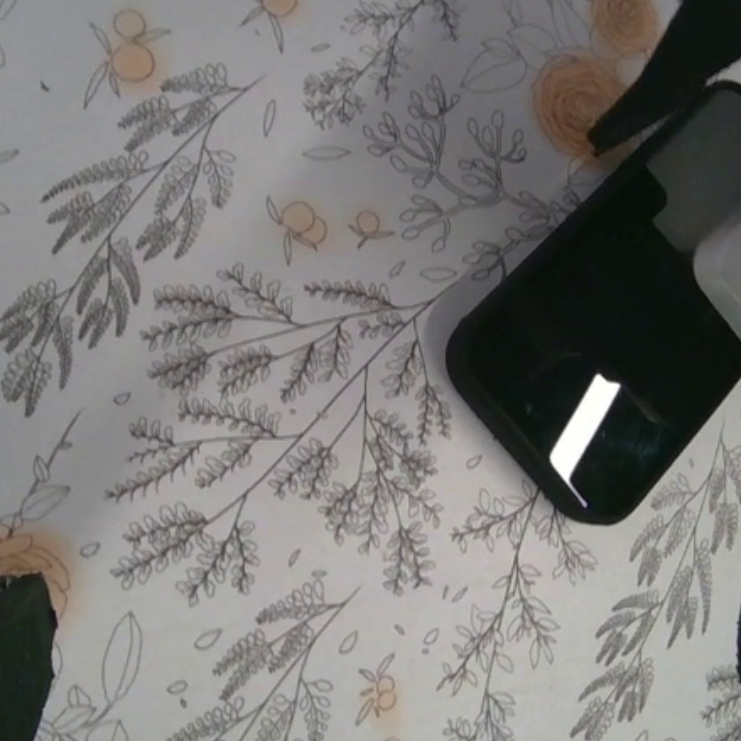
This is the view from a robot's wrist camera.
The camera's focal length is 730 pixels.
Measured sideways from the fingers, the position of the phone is 6.2 centimetres right.
